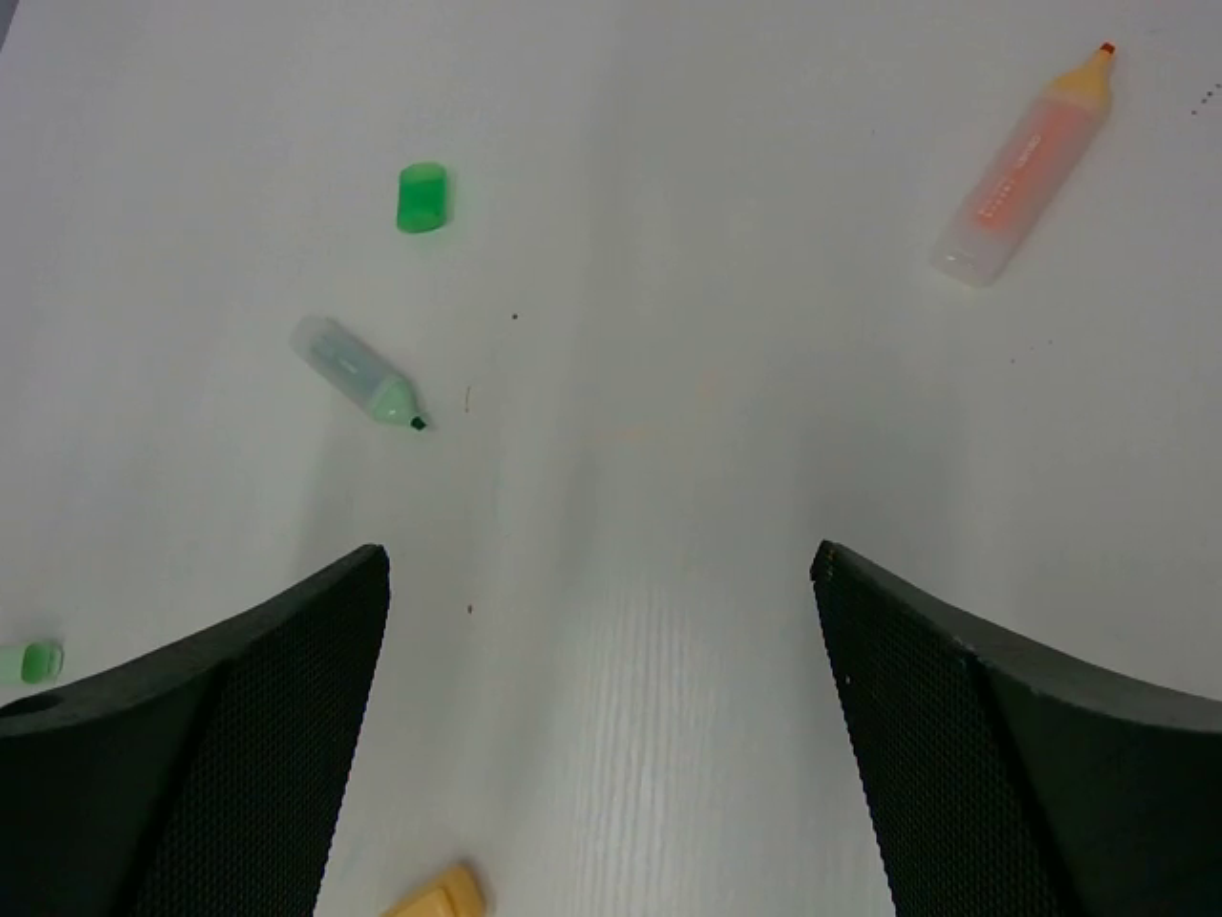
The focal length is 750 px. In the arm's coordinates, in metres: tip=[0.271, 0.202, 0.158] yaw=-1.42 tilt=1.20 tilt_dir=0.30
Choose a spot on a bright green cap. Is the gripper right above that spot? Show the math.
Bright green cap: at (422, 182)
Where the gripper would land: (749, 626)
Error right in the picture: about -0.150 m
Error up in the picture: about 0.230 m
Picture right, in the arm's axes = (cos(yaw), sin(yaw)) = (cos(-1.42), sin(-1.42)) = (0.150, -0.989)
Picture up, in the arm's axes = (-sin(yaw), cos(yaw)) = (0.989, 0.150)
Move = error right * picture right + error up * picture up = -0.150 * (0.150, -0.989) + 0.230 * (0.989, 0.150) = (0.205, 0.183) m
New position = tip + move = (0.271, 0.202) + (0.205, 0.183) = (0.476, 0.385) m
Distance to move = sqrt(0.205^2 + 0.183^2) = 0.275 m
Lined up (within 0.02 m)? 0.275 >= 0.02, so no
